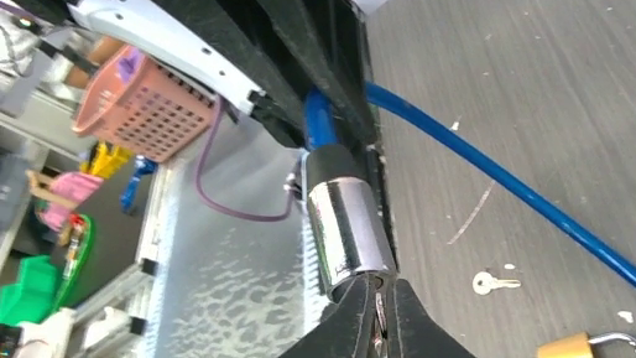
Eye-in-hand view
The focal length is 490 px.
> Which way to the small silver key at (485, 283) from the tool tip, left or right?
Easy: right.
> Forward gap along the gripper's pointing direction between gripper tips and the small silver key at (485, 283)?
Looks like 0.162 m.
